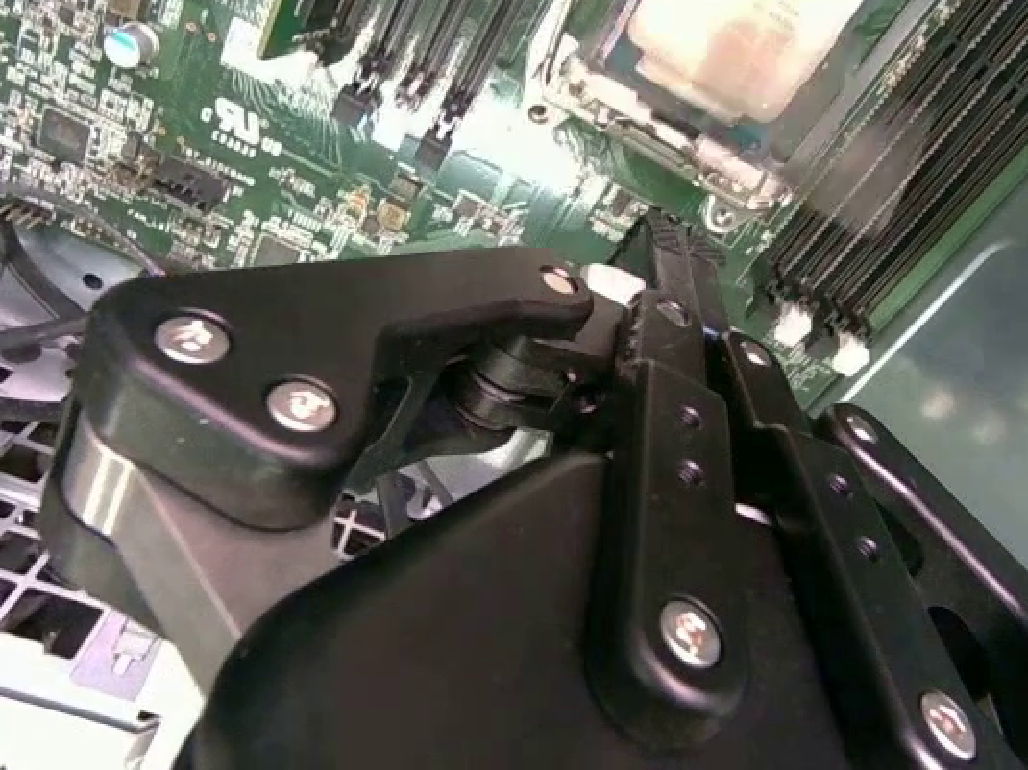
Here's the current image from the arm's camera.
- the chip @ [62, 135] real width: 1.2 cm
